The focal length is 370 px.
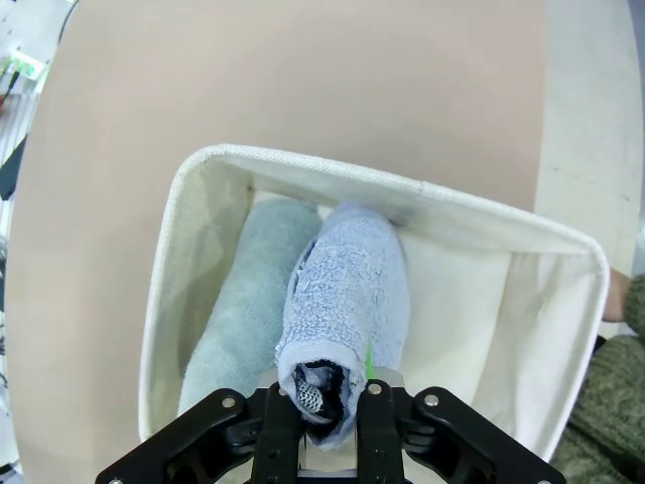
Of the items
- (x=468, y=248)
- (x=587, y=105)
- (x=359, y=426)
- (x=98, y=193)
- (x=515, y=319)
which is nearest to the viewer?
(x=359, y=426)

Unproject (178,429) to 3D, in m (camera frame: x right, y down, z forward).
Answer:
(-0.040, 0.049, 0.087)

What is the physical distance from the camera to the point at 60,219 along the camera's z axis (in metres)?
0.344

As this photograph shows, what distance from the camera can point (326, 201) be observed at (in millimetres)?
291

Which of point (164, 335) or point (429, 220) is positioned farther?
point (429, 220)

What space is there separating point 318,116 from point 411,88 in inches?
3.74

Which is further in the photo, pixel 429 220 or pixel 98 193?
pixel 98 193

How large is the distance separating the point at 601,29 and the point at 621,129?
51.9 cm

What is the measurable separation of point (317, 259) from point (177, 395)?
16.2 centimetres

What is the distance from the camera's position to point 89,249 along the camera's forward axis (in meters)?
0.343

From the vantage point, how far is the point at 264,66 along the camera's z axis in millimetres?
329

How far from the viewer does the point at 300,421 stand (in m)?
0.092

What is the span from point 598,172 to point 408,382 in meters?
1.384

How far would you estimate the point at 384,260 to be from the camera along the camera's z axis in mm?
176

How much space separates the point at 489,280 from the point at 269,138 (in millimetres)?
244

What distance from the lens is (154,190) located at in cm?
33.8

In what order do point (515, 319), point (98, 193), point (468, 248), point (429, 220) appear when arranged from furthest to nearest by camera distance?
point (98, 193) > point (468, 248) > point (515, 319) > point (429, 220)

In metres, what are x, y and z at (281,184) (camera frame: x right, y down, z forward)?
(-0.030, -0.049, 0.264)

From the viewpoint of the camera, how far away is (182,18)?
33.1 centimetres

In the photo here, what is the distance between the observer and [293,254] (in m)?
0.269

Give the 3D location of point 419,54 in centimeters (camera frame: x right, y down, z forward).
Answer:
(9.7, -19.7, 32.3)

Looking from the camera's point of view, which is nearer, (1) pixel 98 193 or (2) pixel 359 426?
(2) pixel 359 426
